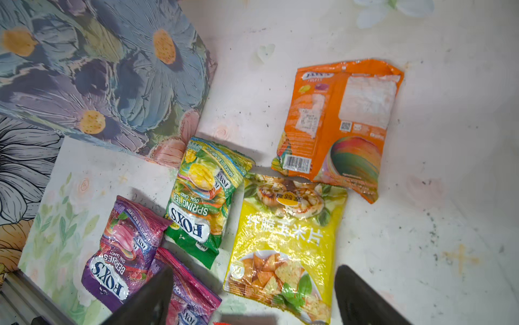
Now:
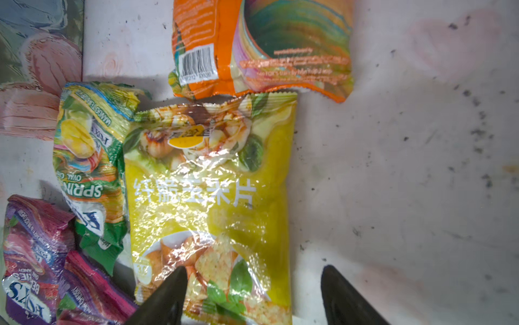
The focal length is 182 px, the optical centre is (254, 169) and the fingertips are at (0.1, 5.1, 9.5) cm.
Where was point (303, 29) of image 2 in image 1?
[358, 169]
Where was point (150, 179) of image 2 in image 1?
[259, 216]
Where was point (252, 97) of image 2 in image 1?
[322, 185]
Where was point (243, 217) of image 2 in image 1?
[312, 249]
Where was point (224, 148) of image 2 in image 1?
[309, 211]
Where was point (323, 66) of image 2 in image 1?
[365, 186]
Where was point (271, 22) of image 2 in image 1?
[343, 161]
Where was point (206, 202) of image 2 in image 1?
[289, 236]
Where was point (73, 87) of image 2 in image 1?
[201, 143]
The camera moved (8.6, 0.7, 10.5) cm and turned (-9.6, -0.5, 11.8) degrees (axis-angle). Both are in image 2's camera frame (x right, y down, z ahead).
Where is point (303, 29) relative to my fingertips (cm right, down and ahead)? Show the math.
In image 1: (358, 169)
Lens distortion: small, but non-square pixels can throw off triangulation
Depth ~ 9.0 cm
Right of the camera ~ 2.4 cm
Down from the camera ~ -6.5 cm
Offset = (right, down, depth) - fingertips = (2.4, -6.5, 9.0) - (0.1, 5.1, 9.5) = (2.3, -11.6, -0.5) cm
Would closing now pinch that exact spot? no
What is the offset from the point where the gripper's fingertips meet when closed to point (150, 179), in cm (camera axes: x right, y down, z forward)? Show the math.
In image 1: (259, 216)
Lens distortion: small
Without the rotation = (259, 216) rotated by (9.6, 0.5, -11.8) degrees = (267, 183)
Shift in x = 267 - 150 = 117 px
Pixels from centre = 267 - 254 = 13 px
Depth = (focal length * move right - pixels from centre * move ahead) / shift = (182 * 8.6 - 13 * 10.5) / 117 = (1565.2 - 136.5) / 117 = 1428.7 / 117 = 12.2 cm
Right of the camera = (x - centre x) * depth / focal length = (150 - 254) * 12.2 / 182 = -7.0 cm
Down from the camera = (y - centre y) * depth / focal length = (179 - 169) * 12.2 / 182 = 0.7 cm
Offset = (right, down, depth) - fingertips = (-7.0, 0.7, 12.2) - (0.1, 5.1, 9.5) = (-7.1, -4.4, 2.7) cm
Would closing now pinch that exact spot? no
